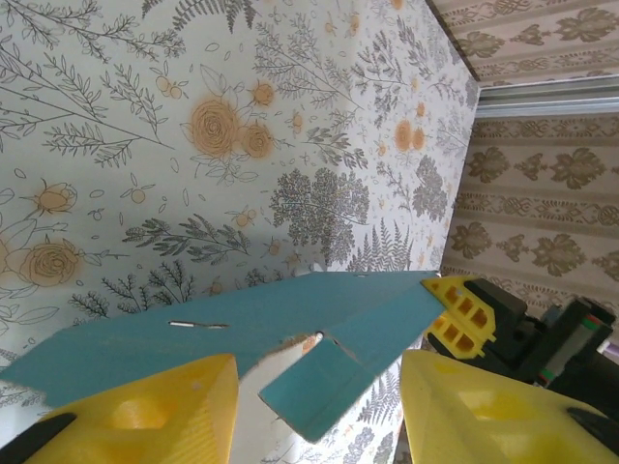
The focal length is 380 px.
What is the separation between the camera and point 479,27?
0.528m

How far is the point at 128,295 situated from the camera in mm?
259

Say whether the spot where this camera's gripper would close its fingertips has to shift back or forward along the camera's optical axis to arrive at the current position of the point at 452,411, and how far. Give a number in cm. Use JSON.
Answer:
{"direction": "back", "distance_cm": 3.1}

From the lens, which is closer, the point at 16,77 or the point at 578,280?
the point at 16,77

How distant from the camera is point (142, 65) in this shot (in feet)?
0.792

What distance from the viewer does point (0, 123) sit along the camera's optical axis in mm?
195

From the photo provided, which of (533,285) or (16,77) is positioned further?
(533,285)

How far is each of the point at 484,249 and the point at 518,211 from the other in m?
0.086

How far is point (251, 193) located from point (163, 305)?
0.376 ft

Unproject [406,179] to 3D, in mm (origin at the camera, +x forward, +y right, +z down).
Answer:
(515, 128, -73)

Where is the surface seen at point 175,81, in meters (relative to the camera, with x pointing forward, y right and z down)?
(0.259, -0.095, -0.105)

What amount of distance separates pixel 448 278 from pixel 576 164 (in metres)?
0.501

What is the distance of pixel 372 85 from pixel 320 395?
1.262ft

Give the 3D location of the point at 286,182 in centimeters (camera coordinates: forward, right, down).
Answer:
(35.1, -2.4, -4.7)

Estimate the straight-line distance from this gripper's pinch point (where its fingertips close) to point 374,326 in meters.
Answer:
0.087

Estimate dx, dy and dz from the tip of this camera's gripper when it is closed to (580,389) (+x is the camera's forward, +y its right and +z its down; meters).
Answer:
(0.098, 0.136, 0.046)

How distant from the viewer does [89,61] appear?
0.720 ft

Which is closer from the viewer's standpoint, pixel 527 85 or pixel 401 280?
pixel 401 280

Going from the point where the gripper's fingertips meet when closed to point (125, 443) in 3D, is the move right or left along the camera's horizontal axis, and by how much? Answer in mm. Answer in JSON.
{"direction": "left", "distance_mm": 32}

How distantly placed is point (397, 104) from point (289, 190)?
0.207 m

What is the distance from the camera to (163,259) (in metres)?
0.274

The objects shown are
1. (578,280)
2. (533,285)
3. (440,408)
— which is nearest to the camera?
(440,408)

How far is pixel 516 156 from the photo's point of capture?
0.658 metres

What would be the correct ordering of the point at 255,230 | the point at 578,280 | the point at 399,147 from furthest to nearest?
the point at 578,280
the point at 399,147
the point at 255,230

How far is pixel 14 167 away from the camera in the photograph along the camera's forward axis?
0.663 ft

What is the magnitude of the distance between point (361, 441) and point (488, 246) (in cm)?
38.4

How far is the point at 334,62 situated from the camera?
1.223 ft
